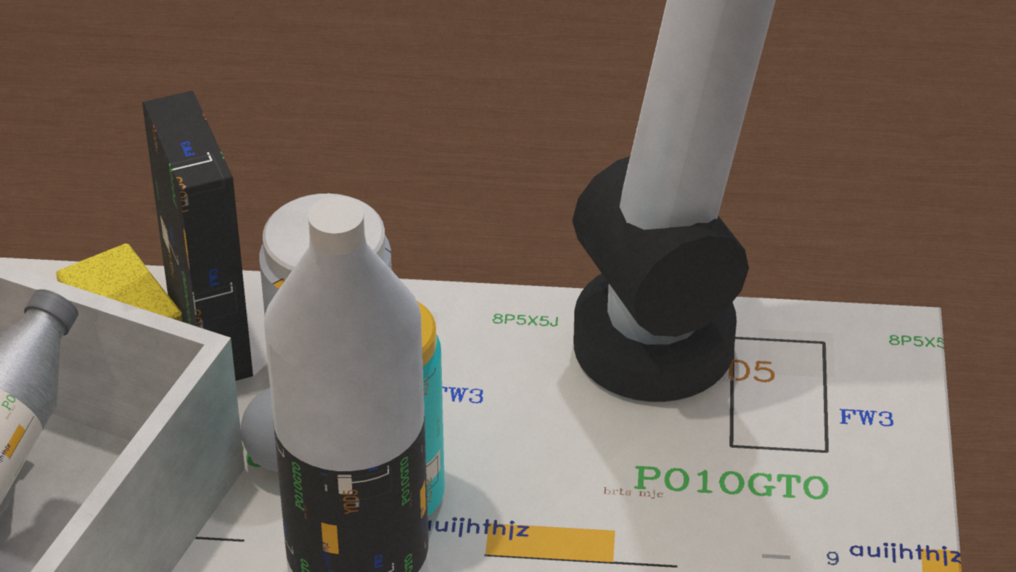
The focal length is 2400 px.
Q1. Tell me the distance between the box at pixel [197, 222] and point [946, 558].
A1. 1.7ft

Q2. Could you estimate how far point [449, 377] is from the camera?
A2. 5.4ft

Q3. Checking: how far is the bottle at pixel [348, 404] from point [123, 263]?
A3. 1.3ft

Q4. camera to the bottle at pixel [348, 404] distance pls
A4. 4.4ft

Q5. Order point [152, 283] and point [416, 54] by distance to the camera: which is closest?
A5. point [152, 283]

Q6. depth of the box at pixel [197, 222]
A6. 5.0ft

